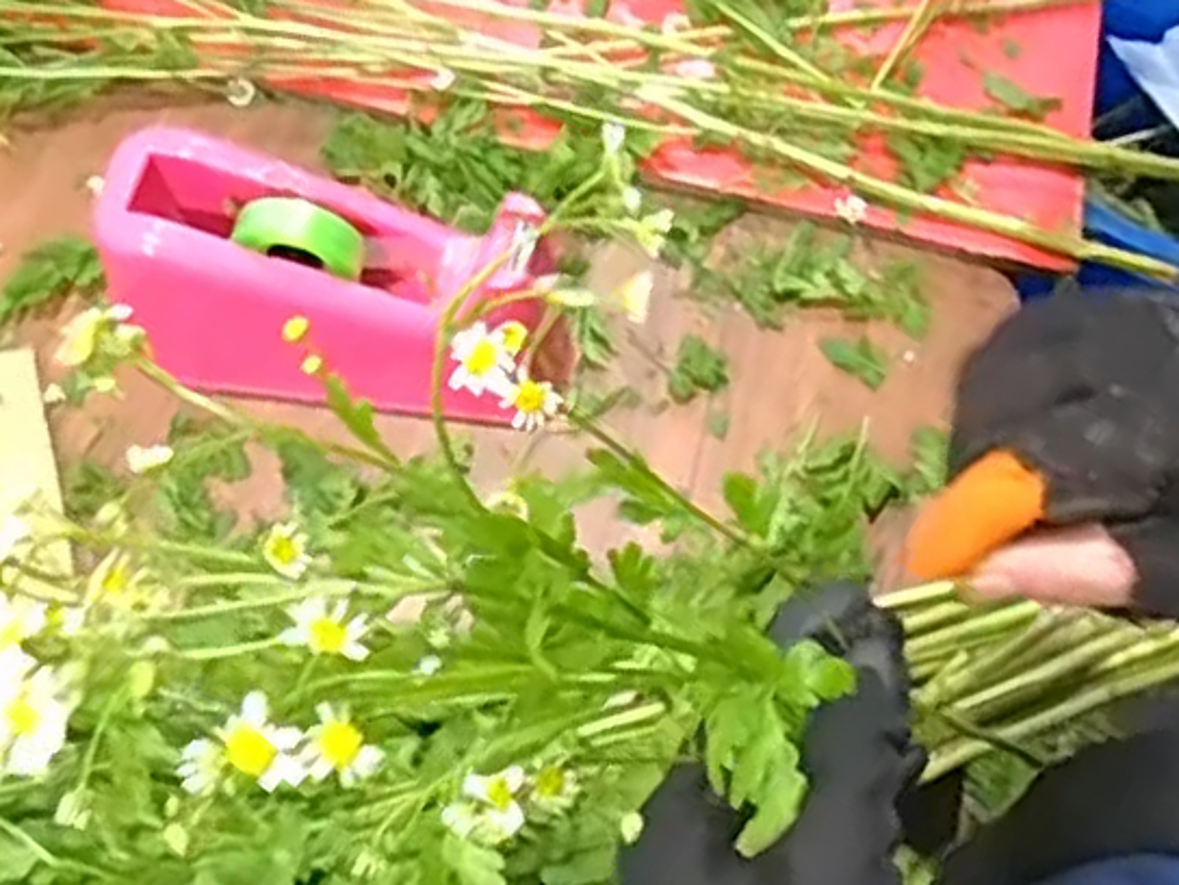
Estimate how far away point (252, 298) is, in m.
0.541
